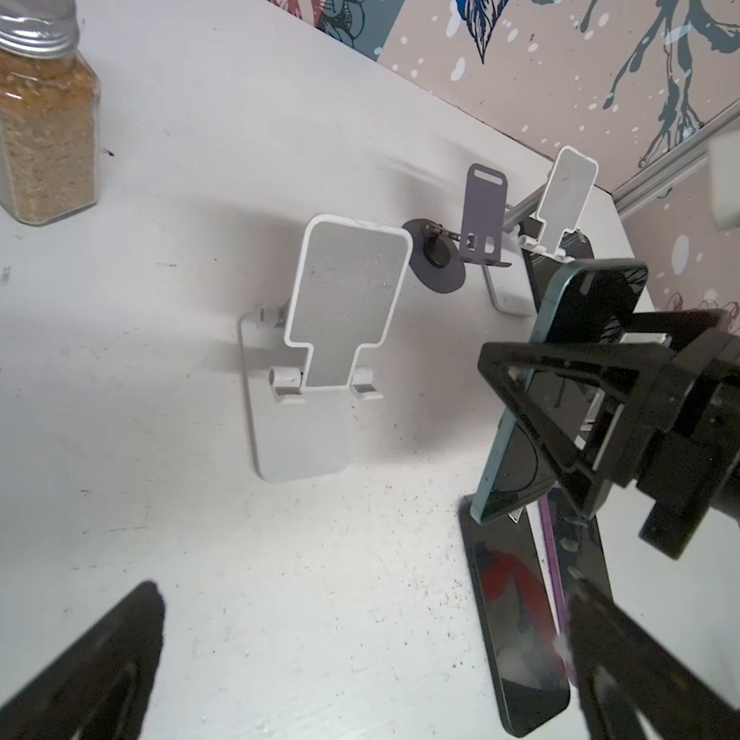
Is the tool center point of the end effector to the left of the spice jar? Format: JSON
Answer:
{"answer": false}
quick one: does the spice jar move right or left to get to the phone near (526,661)? Format: JSON
Answer:
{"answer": "right"}
The phone stays put; to reach it, must the spice jar move farther from the camera or closer to it? Format: JSON
Answer:
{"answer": "farther"}
